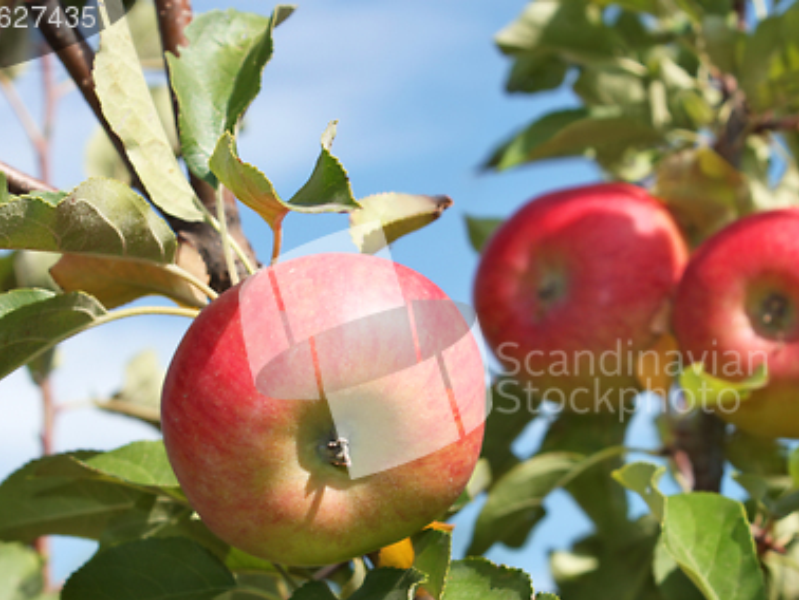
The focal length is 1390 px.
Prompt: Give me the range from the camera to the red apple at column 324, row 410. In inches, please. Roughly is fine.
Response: 13in

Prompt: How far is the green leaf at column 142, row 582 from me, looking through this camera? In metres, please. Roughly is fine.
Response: 0.37m

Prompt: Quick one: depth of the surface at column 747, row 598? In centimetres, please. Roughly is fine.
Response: 38cm

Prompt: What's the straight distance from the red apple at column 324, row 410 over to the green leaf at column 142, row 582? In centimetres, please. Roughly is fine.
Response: 8cm

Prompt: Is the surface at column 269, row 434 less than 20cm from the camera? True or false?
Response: false

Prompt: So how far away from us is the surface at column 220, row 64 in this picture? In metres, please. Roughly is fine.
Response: 0.37m

